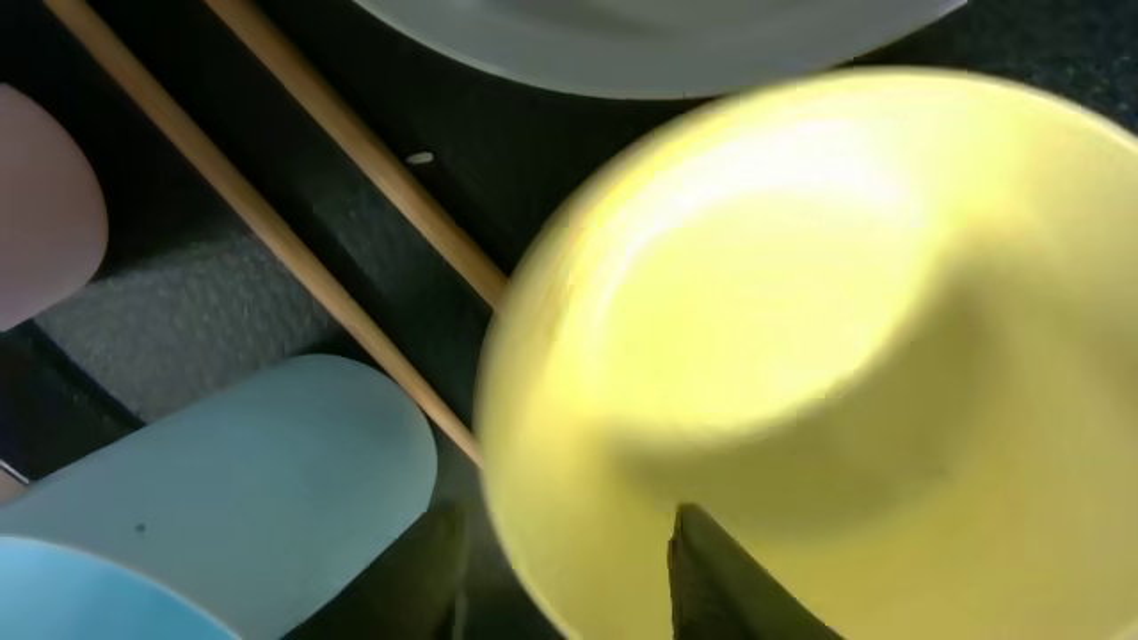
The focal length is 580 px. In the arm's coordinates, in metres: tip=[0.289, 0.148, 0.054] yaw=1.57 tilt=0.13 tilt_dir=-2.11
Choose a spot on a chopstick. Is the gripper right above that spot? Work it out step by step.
Chopstick: at (184, 125)
Where the gripper would land: (583, 412)
Offset right in the picture ~ -0.100 m
Offset up in the picture ~ 0.061 m
Picture right, in the arm's axes = (cos(yaw), sin(yaw)) = (cos(1.57), sin(1.57)) = (0.001, 1.000)
Picture up, in the arm's axes = (-sin(yaw), cos(yaw)) = (-1.000, 0.001)
Move = offset right * picture right + offset up * picture up = -0.100 * (0.001, 1.000) + 0.061 * (-1.000, 0.001) = (-0.061, -0.100) m
New position = tip + move = (0.289, 0.148) + (-0.061, -0.100) = (0.228, 0.048) m
Length of the move = sqrt((-0.061)**2 + (-0.100)**2) = 0.117 m
Lined up (within 0.02 m)? 0.117 >= 0.02, so no
